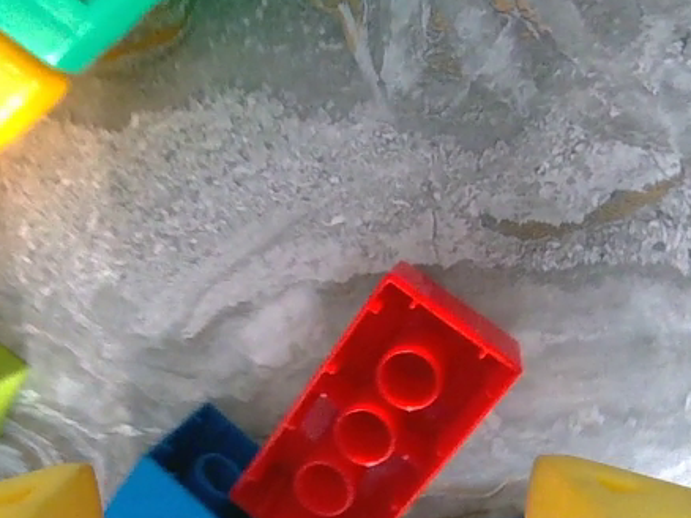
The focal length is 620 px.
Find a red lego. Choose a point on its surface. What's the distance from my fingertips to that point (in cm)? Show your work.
Where the fingertips would meet: at (315, 491), depth ≈ 9.3 cm
Red lego: at (420, 367), depth ≈ 12.6 cm
Ahead = object depth − fingertip depth = 12.6 − 9.3 = 3.3 cm
Right of the fingertips ≈ 2.2 cm
Down from the fingertips ≈ -1.3 cm
Total distance = √(ahead² + right² + down²) = √(3.3² + 2.2² + (-1.3)²) = 4.2 cm
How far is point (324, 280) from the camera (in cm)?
14.8
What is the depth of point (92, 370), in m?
0.17
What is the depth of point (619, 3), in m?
0.12
